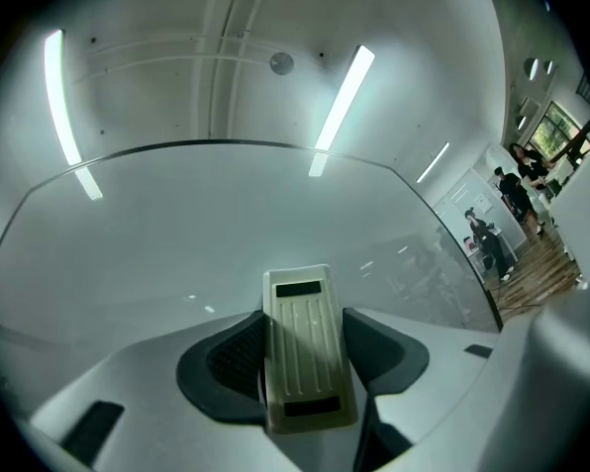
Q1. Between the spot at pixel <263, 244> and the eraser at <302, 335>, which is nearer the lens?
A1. the eraser at <302, 335>

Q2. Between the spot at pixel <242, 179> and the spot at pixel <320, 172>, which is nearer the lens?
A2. the spot at pixel <242, 179>

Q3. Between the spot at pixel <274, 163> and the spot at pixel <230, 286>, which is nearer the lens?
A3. the spot at pixel <230, 286>

